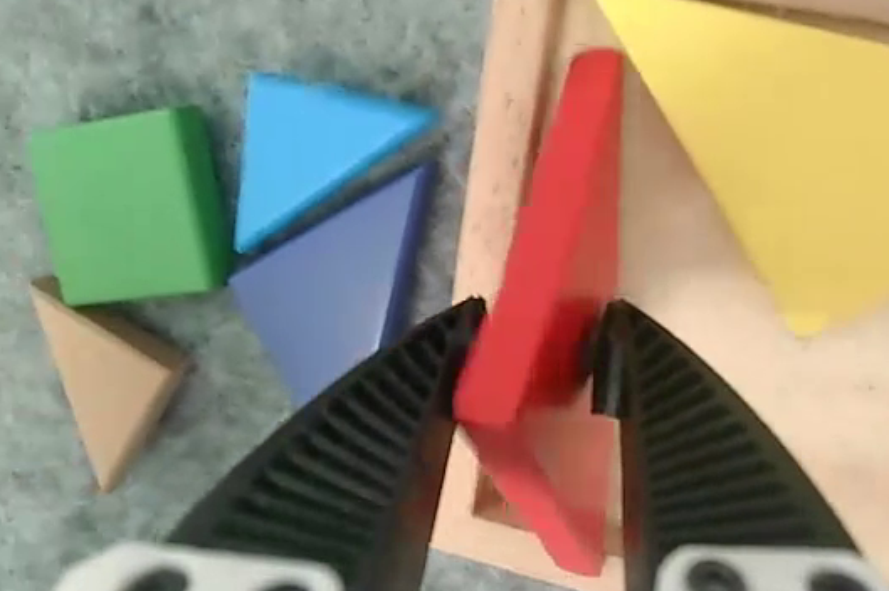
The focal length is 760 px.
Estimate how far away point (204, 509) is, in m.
0.081
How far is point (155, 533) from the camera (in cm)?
17.1
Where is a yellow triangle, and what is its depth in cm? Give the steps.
Position in the image: (866, 165)
Edges: (780, 307), (843, 36)
Size in the image = √((843 - 780)² + (307 - 36)²) = 278 px
True size ≈ 4.5 cm
Depth = focal length × true size / size in the image = 760 × 4.5 / 278 = 12.3 cm
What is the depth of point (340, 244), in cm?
14.0
